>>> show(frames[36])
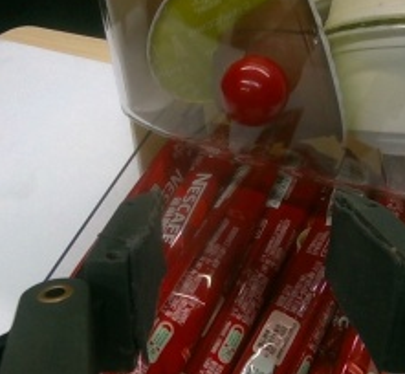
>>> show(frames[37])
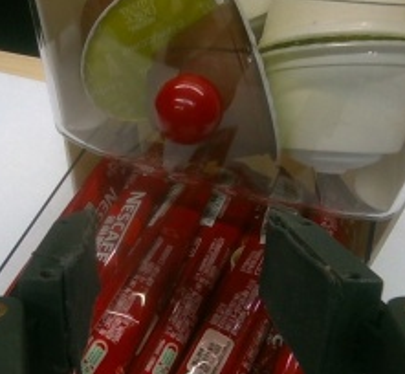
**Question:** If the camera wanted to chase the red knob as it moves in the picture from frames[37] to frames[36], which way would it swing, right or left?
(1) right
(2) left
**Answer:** 1

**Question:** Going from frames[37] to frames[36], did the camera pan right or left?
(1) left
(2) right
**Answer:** 1

